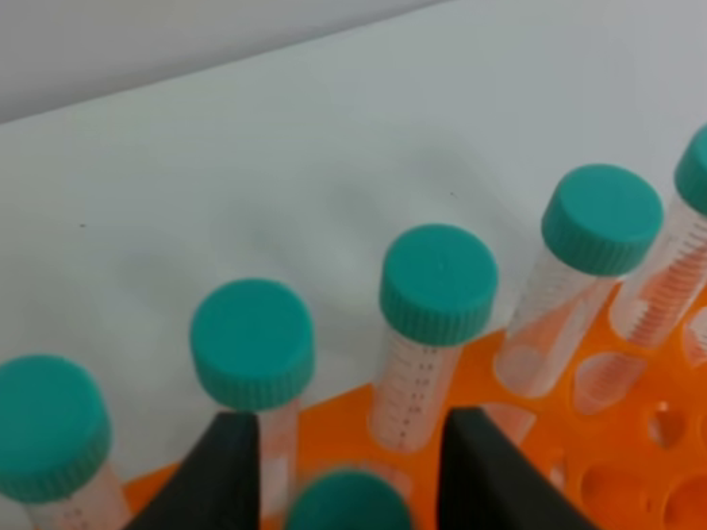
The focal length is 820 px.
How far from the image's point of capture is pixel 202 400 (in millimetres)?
247

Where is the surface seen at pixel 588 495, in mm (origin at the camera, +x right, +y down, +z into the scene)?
(54, 53, 191)

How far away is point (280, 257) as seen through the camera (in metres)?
0.285

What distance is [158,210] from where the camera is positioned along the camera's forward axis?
0.294 metres

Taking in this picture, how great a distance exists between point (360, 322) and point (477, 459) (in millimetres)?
169

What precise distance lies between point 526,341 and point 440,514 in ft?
0.285

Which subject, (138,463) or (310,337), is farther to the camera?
(138,463)

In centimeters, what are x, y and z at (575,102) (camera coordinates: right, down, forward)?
(9.3, -6.9, 35.0)

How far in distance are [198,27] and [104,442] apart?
0.244 m

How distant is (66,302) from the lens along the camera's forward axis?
26.6cm

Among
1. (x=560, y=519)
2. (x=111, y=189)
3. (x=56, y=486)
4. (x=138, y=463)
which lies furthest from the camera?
(x=111, y=189)

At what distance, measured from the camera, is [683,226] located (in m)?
0.181

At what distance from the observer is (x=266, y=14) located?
34.7cm

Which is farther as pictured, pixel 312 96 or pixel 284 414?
pixel 312 96

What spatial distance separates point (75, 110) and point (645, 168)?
225mm

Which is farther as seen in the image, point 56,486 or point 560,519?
point 56,486

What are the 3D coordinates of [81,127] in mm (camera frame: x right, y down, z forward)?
(-105, -53, 317)

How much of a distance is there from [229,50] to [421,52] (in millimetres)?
84

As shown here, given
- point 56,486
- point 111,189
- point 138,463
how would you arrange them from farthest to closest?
point 111,189, point 138,463, point 56,486

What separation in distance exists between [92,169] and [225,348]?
0.195 meters

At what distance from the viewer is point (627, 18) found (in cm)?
39.1

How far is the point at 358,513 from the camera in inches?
4.24

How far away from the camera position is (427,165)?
31.9 centimetres
